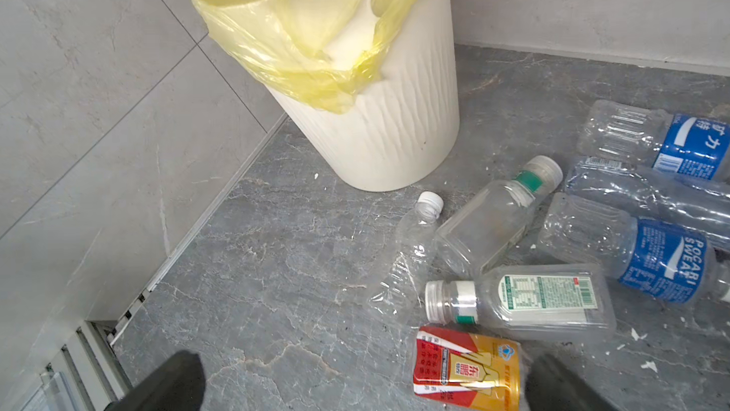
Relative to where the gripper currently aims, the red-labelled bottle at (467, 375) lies 9.2 cm to the right and 19.0 cm down.
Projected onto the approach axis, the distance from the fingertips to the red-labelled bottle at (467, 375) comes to 12.6 cm.
